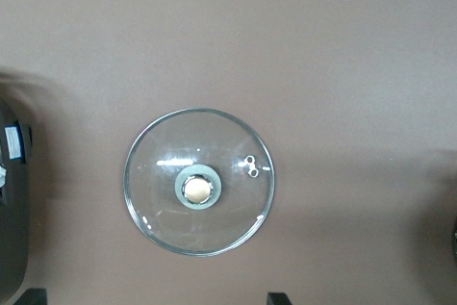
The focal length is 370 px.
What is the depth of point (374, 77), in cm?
56.3
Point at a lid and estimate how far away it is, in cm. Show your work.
Location: (200, 171)
Opposite edges: (124, 182), (273, 182)
Size in pixels = 273 - 124 = 149 px
Actual size ~ 24.0 cm
Depth = focal length * actual size / size in pixels = 370 * 24.0 / 149 = 59.6 cm
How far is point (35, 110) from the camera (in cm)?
60.5
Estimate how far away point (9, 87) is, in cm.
60.2
